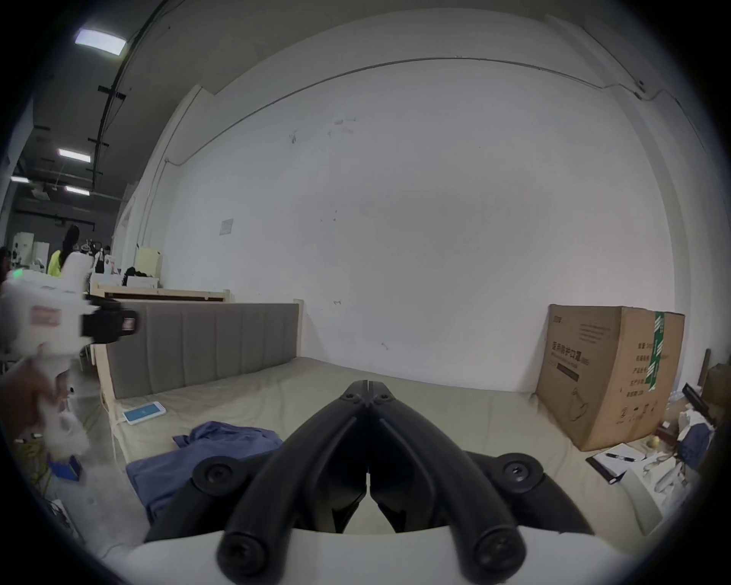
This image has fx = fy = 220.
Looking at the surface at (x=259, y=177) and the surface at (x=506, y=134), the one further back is the surface at (x=259, y=177).
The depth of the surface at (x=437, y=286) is 114.1 cm.
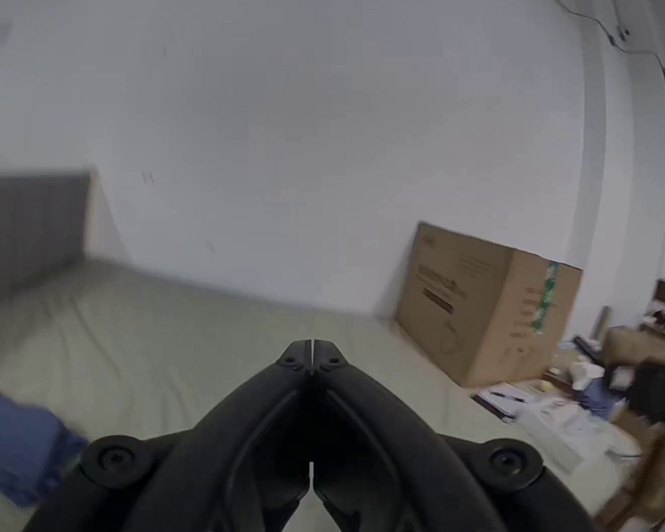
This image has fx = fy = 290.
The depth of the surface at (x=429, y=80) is 117.1 cm.
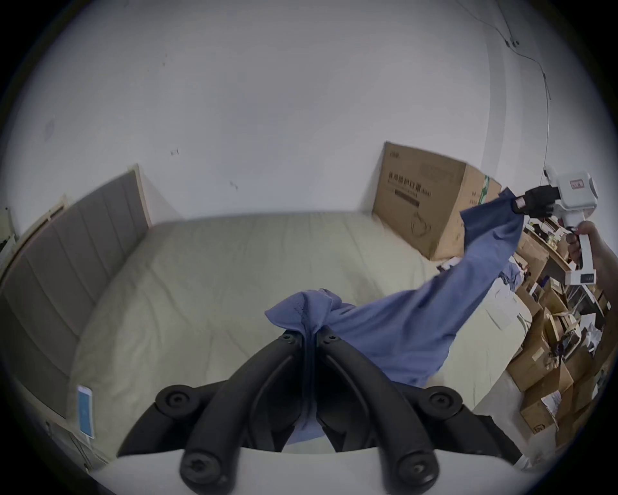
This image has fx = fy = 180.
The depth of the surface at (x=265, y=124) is 79.6 cm.
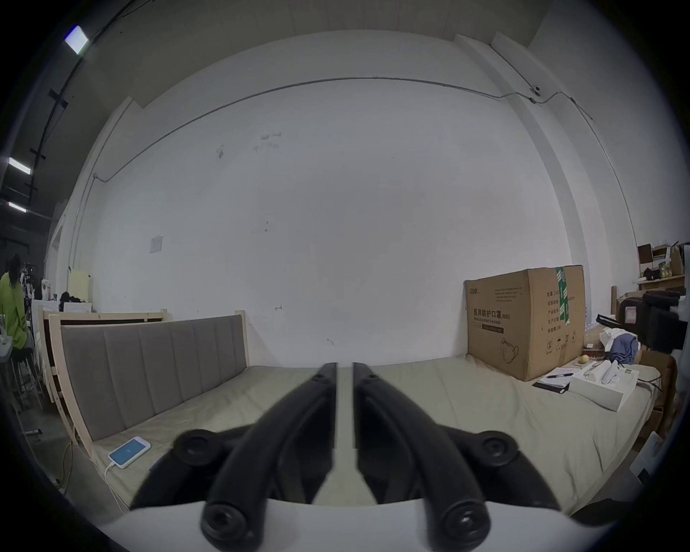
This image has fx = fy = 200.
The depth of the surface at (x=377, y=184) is 135.1 cm.
